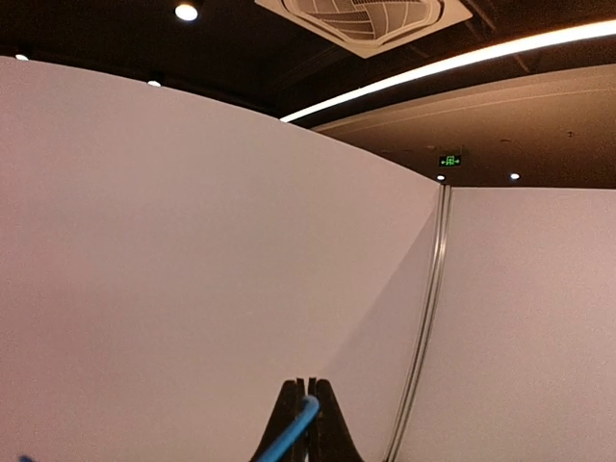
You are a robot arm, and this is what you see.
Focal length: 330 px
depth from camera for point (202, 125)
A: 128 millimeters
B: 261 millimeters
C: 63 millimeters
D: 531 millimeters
D
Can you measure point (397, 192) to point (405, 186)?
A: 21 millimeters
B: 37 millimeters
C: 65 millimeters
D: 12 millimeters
B
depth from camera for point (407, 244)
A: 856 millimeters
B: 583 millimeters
A
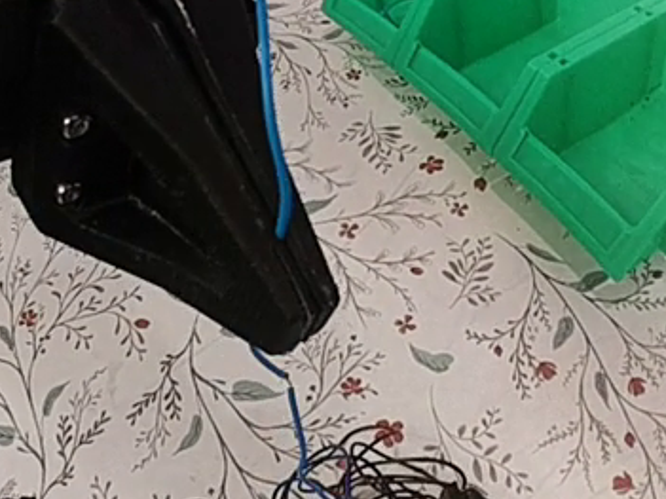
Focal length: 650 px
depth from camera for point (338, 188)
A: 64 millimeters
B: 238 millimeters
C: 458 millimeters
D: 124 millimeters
C
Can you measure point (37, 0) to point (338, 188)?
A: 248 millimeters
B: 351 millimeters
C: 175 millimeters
B
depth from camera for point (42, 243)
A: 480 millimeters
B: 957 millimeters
A
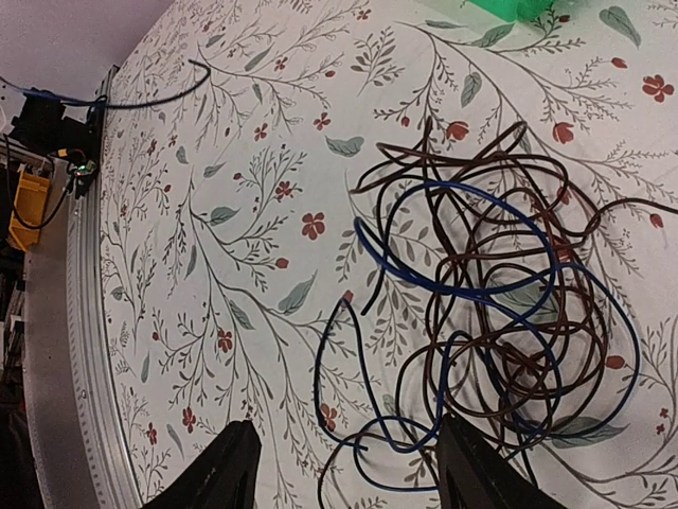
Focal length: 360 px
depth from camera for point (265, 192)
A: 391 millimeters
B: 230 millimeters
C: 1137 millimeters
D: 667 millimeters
B
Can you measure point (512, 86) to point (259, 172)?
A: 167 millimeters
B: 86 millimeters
A
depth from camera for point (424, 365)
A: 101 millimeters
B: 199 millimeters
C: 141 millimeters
C
